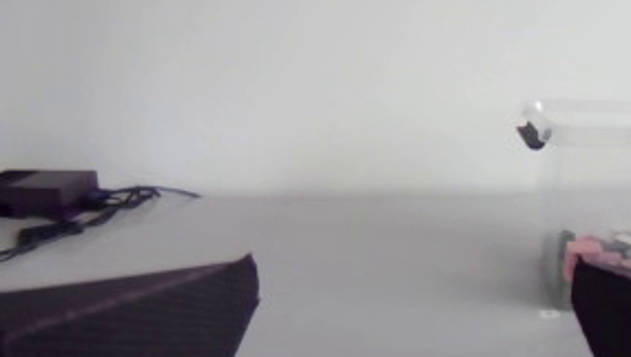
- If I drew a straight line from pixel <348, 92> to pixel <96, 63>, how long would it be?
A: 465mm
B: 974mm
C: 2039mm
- A
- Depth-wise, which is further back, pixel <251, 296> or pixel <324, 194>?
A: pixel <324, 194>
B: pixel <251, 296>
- A
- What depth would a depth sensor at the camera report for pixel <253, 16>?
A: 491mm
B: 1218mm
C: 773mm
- C
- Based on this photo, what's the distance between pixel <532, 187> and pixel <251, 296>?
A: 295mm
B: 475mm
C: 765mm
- C
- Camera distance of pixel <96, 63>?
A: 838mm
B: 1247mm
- A
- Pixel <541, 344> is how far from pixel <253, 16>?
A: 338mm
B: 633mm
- B
